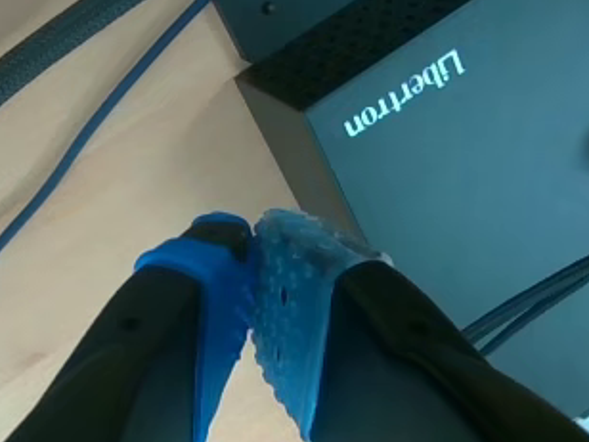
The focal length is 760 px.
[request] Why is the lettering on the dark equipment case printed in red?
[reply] The lettering on the case is not red; it is white or very pale.
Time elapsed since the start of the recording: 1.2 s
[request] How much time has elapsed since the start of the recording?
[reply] 1.2 seconds
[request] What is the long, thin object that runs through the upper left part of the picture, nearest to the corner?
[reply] It is a dark, thick cable or cord with a textured surface.
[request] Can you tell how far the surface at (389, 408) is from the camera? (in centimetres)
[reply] approximately 9.2 centimetres
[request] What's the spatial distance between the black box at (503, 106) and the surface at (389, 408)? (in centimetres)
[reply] approximately 27.0 centimetres
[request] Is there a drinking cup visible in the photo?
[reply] No, there is no drinking cup visible in the photo.
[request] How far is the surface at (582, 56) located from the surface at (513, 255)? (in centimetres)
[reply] approximately 9.4 centimetres
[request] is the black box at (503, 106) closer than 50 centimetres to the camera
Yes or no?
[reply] yes
